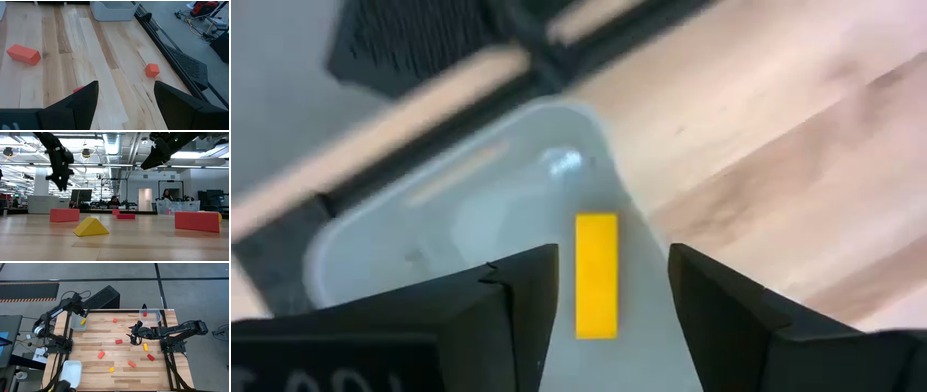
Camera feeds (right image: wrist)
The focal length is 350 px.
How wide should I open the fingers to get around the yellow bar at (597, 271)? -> 2.6 cm.
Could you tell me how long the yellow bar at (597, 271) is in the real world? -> 7.4 cm.
